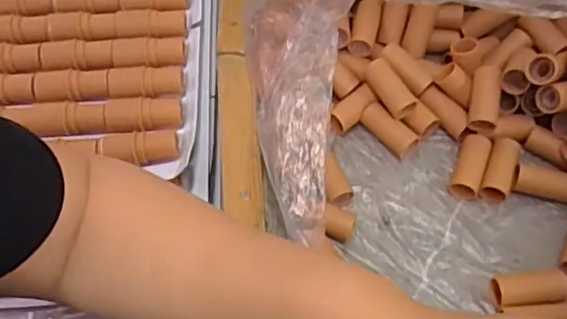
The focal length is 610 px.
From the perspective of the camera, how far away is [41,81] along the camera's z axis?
481 millimetres

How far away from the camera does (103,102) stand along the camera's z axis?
0.47 meters

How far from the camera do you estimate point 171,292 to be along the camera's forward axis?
1.093 feet

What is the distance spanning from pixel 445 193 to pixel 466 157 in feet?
0.10

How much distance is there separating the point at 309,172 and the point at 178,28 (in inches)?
7.03

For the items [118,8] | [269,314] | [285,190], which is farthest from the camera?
[118,8]

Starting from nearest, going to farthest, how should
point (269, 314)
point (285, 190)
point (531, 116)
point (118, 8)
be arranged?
point (269, 314), point (285, 190), point (531, 116), point (118, 8)

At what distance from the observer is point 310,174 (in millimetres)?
421

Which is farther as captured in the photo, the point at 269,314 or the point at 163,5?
the point at 163,5

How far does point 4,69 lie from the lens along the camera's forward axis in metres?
0.49

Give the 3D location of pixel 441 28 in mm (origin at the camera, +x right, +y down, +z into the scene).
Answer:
(131, -109, 508)

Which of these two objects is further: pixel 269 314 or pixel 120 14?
pixel 120 14

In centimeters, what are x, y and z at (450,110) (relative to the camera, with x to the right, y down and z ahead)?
(12.8, -3.7, 46.9)

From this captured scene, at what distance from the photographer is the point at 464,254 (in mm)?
430

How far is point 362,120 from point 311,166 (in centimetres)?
7.6

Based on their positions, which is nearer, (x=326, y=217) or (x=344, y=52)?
(x=326, y=217)

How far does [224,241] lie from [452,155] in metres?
0.22

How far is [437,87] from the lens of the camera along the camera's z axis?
0.47m

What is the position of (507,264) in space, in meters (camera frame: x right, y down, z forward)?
(0.154, 0.072, 0.424)

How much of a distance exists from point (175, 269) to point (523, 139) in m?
0.29

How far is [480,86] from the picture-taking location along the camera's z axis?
46.2 centimetres

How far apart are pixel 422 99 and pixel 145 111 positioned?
21.3 centimetres

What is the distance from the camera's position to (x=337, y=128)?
1.548 ft
